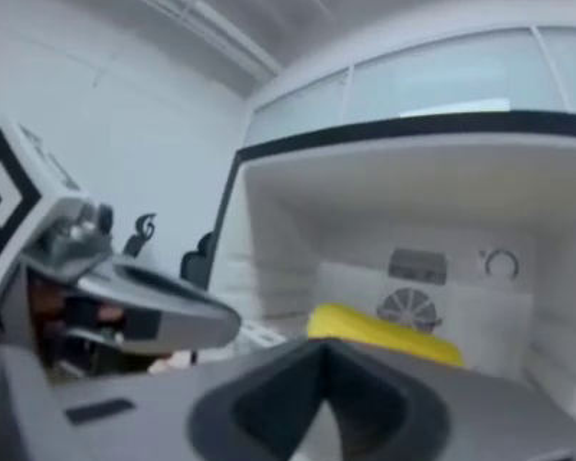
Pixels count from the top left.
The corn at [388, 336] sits 15.2 centimetres from the camera.
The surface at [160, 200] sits 157.3 centimetres from the camera.
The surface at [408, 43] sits 90.7 centimetres from the camera.
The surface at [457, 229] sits 25.0 centimetres from the camera.
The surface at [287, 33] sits 199.1 centimetres from the camera.
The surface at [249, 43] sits 159.2 centimetres from the camera.
